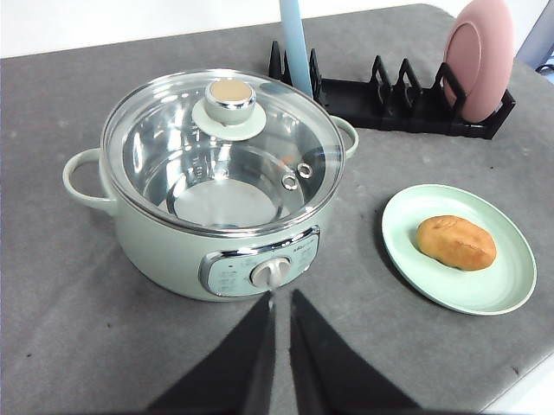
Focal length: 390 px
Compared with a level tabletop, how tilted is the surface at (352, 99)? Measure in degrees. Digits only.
1
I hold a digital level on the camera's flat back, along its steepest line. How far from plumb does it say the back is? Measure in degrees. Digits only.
49
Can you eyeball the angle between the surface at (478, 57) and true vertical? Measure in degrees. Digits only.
9
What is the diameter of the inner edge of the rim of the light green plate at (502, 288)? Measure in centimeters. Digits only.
19
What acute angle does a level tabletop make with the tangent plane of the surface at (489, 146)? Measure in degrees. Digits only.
0
